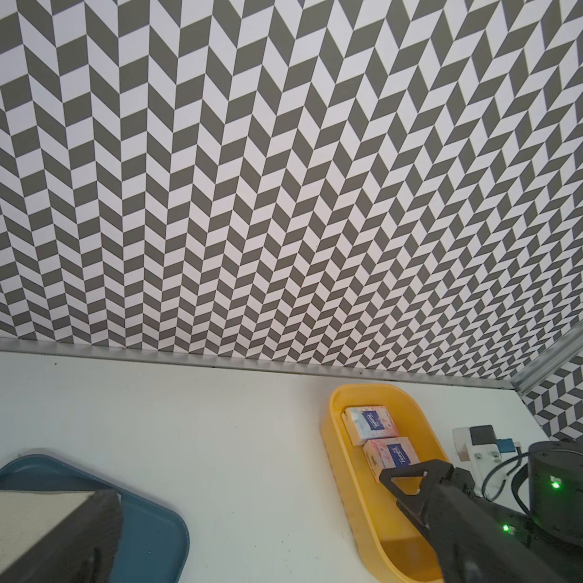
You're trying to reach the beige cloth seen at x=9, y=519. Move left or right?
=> left
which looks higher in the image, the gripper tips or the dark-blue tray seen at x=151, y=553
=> The gripper tips are higher in the image.
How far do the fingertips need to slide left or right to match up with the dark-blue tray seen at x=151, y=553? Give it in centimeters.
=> Approximately 10.8 cm to the left.
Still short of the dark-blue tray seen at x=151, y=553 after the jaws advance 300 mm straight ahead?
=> No.
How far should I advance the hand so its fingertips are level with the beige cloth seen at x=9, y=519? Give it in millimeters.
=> Estimated 137 mm.
